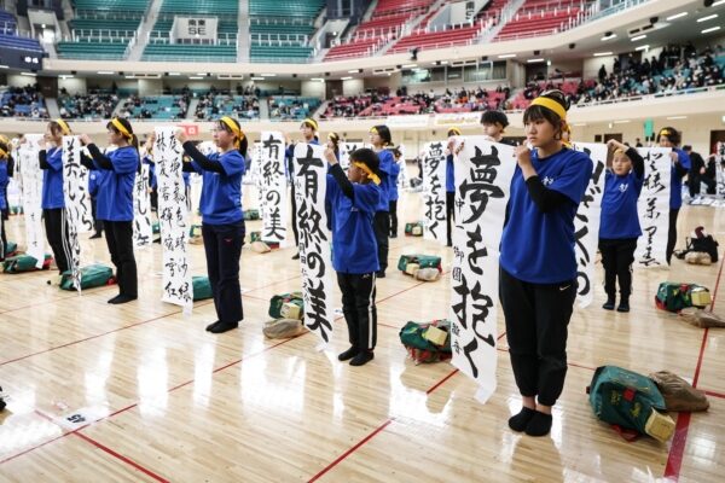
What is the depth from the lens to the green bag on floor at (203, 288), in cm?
576.6
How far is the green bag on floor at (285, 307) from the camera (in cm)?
493.8
